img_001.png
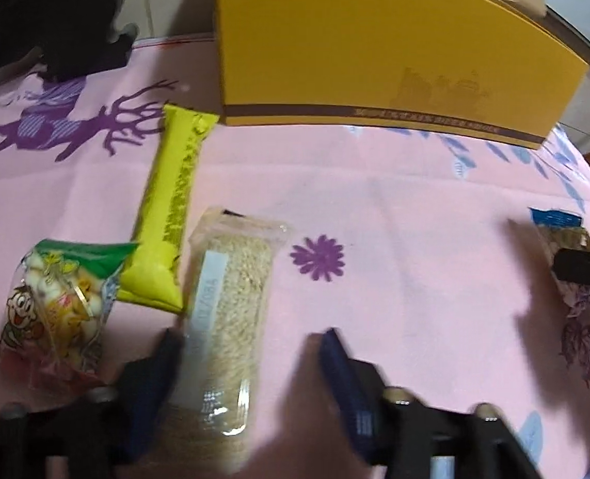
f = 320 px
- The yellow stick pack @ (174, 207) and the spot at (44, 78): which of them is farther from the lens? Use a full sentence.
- Out of the yellow stick pack @ (174, 207) and the spot at (44, 78), the one further from the camera is the spot at (44, 78).
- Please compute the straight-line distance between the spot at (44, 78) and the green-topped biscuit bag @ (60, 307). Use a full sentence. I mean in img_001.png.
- The segment joining the spot at (44, 78) and the green-topped biscuit bag @ (60, 307) has a length of 30.6 centimeters.
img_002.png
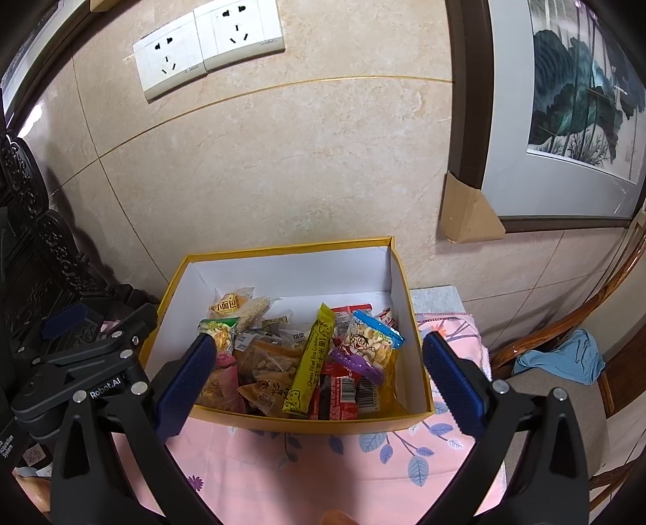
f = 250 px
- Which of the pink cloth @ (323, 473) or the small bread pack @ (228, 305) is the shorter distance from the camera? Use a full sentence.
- Out of the pink cloth @ (323, 473) and the small bread pack @ (228, 305), closest to the camera is the pink cloth.
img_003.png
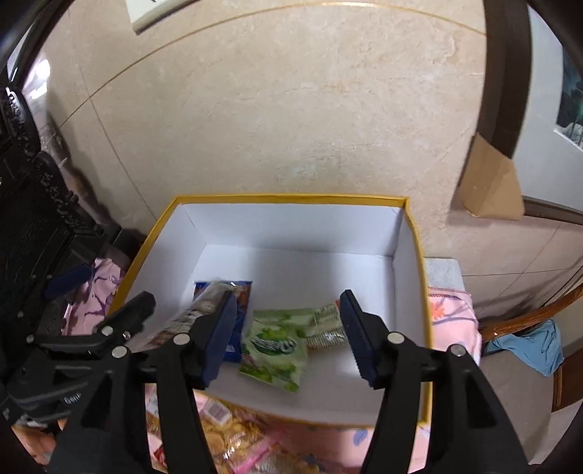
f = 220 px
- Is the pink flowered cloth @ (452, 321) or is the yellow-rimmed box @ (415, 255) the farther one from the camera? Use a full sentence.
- Between the pink flowered cloth @ (452, 321) and the yellow-rimmed box @ (415, 255), the one lying at greater depth is the pink flowered cloth.
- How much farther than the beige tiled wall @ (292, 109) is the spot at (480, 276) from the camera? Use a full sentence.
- Relative to the beige tiled wall @ (292, 109), the spot at (480, 276) is further back by 14.9 centimeters.
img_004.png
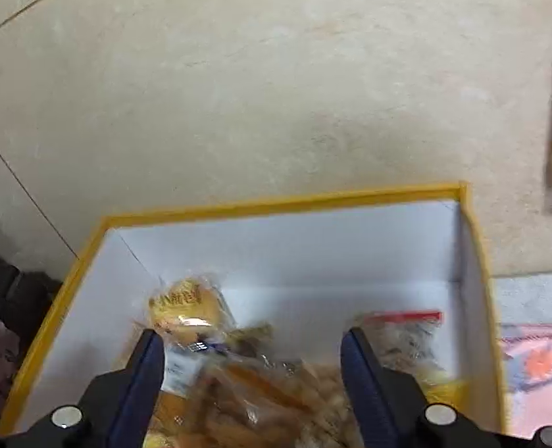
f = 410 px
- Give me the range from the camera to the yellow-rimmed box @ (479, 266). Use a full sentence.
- The yellow-rimmed box @ (479, 266) appears at a camera distance of 22.5 centimeters.
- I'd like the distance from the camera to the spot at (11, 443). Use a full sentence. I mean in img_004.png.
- From where the picture was taken, the spot at (11, 443) is about 6.3 centimeters away.
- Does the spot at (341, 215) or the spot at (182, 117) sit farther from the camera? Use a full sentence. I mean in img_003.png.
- Between the spot at (341, 215) and the spot at (182, 117), the one lying at greater depth is the spot at (341, 215).
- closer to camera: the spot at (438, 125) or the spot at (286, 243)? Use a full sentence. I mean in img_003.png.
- The spot at (438, 125) and the spot at (286, 243) differ in depth, and the closer of them is the spot at (438, 125).
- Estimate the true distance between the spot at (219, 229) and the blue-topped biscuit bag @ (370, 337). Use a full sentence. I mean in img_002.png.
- The direct distance between the spot at (219, 229) and the blue-topped biscuit bag @ (370, 337) works out to 24.9 centimeters.
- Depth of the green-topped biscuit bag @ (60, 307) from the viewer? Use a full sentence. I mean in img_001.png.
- The green-topped biscuit bag @ (60, 307) lies at roughly 9.4 centimeters from the camera.
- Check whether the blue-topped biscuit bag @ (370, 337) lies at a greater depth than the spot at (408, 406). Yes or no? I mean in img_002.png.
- yes
